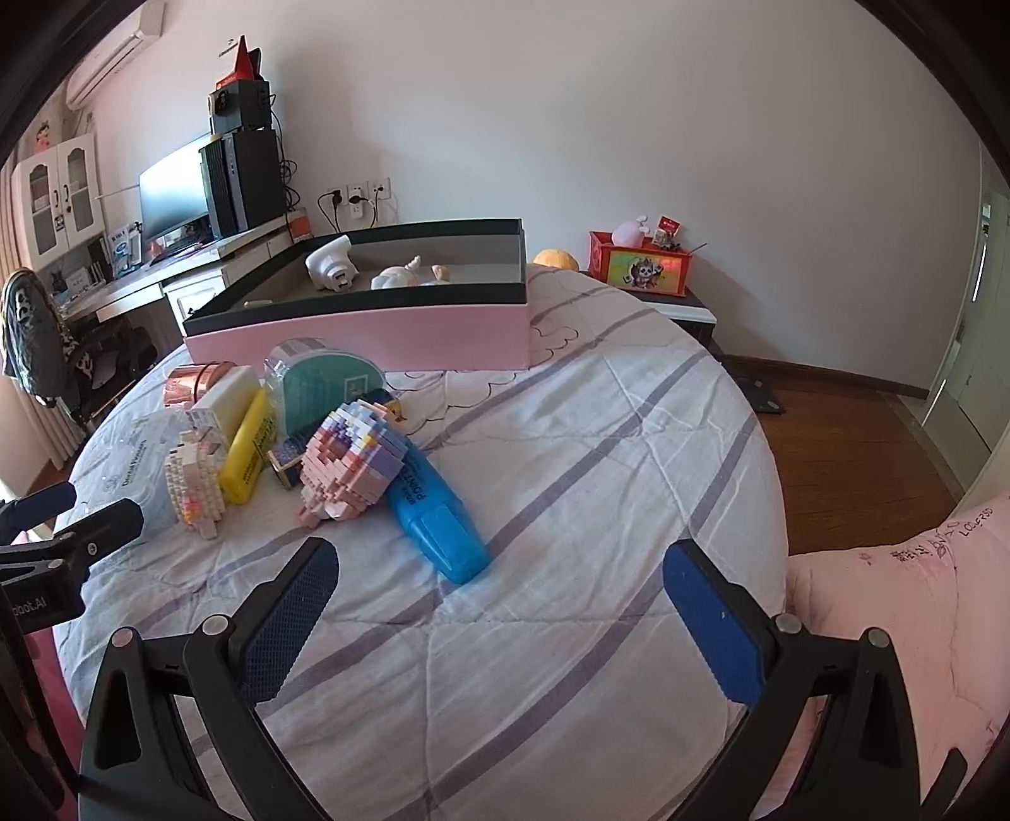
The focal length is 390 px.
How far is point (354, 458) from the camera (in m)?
0.151
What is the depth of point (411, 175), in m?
1.158
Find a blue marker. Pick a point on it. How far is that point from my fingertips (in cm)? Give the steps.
Where the fingertips would meet: at (500, 540), depth ≈ 12.9 cm
Blue marker: at (429, 511), depth ≈ 15.1 cm
Forward = object depth − fingertip depth = 15.1 − 12.9 = 2.2 cm
Right of the fingertips ≈ -2.8 cm
Down from the fingertips ≈ -0.5 cm
Total distance = √(forward² + right² + down²) = √(2.2² + (-2.8)² + (-0.5)²) = 3.6 cm
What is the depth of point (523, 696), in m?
0.105
